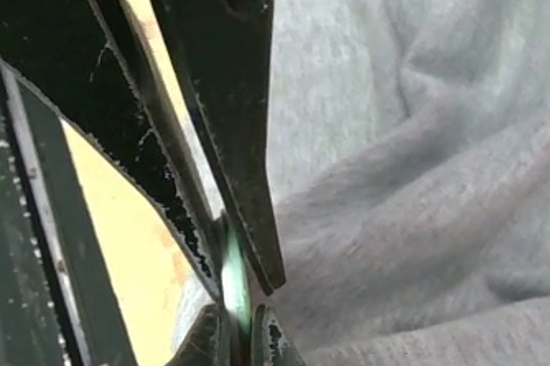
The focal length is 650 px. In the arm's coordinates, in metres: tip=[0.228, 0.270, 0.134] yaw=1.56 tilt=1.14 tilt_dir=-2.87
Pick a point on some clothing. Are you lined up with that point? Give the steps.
Clothing: pixel (517, 106)
Going straight down, the gripper lands at: (323, 328)
Gap right in the picture ≈ 0.047 m
Gap up in the picture ≈ 0.082 m
Picture right, in the arm's axes = (cos(yaw), sin(yaw)) = (cos(1.56), sin(1.56)) = (0.011, 1.000)
Picture up, in the arm's axes = (-sin(yaw), cos(yaw)) = (-1.000, 0.011)
Move = gap right × picture right + gap up × picture up = 0.047 × (0.011, 1.000) + 0.082 × (-1.000, 0.011) = (-0.081, 0.048) m
New position = tip + move = (0.228, 0.270) + (-0.081, 0.048) = (0.147, 0.318) m
Length of the move = √((-0.081)² + 0.048²) = 0.094 m
Lined up (within 0.02 m)? 0.094 ≥ 0.02, so no
